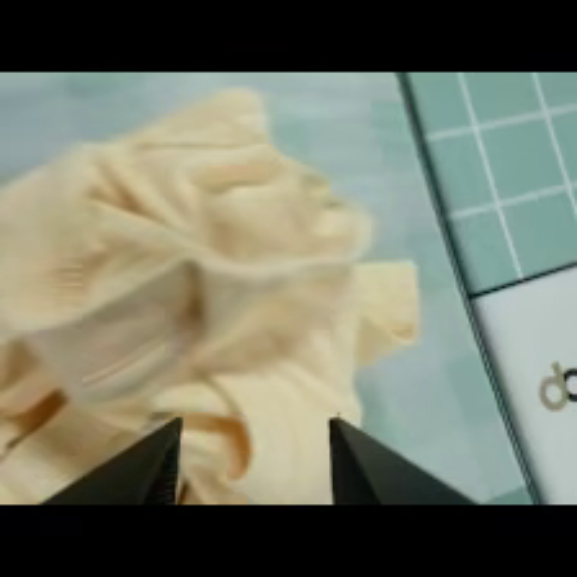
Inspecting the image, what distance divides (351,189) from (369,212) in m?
0.02

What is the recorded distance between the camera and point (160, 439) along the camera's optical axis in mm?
172

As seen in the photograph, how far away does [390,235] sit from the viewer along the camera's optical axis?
379 mm

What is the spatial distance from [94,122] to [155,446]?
0.24m

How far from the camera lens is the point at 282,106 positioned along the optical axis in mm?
374

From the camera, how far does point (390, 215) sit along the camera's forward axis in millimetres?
381

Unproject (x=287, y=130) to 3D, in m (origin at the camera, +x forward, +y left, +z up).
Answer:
(0.372, -0.023, 0.120)

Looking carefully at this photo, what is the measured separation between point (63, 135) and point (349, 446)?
259mm

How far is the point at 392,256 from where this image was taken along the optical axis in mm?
378

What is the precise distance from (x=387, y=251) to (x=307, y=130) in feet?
0.30

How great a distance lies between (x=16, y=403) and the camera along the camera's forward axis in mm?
295

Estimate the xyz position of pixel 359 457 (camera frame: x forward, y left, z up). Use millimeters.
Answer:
(161, -30, -37)

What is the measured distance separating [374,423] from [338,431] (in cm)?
18.4

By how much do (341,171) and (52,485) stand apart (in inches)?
9.88

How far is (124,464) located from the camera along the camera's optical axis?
0.497 feet

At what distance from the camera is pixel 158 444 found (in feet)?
0.55

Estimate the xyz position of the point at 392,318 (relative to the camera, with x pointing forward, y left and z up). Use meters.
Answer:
(0.357, -0.086, 0.001)

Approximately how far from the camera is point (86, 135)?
34.1cm
